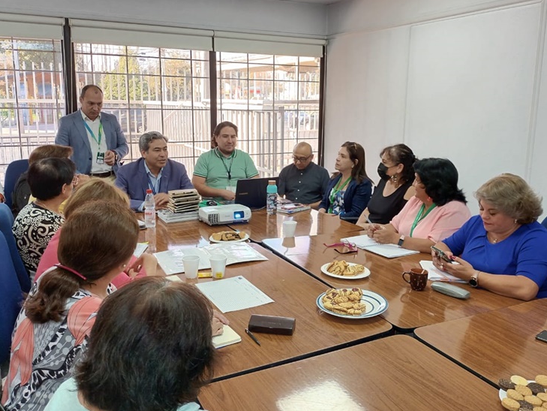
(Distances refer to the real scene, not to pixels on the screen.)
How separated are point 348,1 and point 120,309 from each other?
5.11 meters

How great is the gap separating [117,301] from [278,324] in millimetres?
787

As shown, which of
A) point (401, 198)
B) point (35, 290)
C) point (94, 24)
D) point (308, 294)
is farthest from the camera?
point (94, 24)

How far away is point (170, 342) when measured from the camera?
798 millimetres

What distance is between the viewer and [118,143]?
437 centimetres

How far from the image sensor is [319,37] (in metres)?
5.53

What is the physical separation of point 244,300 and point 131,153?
376cm

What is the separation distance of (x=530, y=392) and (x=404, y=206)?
1875 millimetres

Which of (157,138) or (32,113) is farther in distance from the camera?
(32,113)

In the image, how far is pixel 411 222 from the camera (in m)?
2.73

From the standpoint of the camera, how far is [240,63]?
5.45 m

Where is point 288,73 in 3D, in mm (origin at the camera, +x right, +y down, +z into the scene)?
(188, -1649, 5781)

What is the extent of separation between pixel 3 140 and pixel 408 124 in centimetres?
389

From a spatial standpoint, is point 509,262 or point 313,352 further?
point 509,262

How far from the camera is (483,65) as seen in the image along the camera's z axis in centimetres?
376

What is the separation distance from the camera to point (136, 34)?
455 centimetres

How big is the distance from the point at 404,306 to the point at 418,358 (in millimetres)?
396

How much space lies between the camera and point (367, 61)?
4998mm

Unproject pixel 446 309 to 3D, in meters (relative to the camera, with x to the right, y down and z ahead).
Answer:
(0.64, 0.38, 1.71)

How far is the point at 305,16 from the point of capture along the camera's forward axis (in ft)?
17.7

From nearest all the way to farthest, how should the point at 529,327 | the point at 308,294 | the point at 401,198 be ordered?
the point at 529,327, the point at 308,294, the point at 401,198

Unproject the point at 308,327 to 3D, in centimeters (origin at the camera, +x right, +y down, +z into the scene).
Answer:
(12, 40, 157)

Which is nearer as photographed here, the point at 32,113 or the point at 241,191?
the point at 241,191
